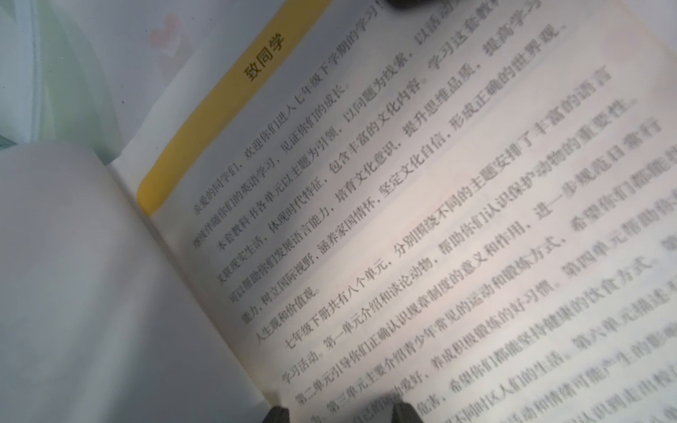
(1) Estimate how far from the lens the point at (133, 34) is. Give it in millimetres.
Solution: 134
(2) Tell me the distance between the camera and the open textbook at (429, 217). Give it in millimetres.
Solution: 91
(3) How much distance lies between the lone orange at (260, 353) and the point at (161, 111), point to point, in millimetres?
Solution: can't see any lone orange
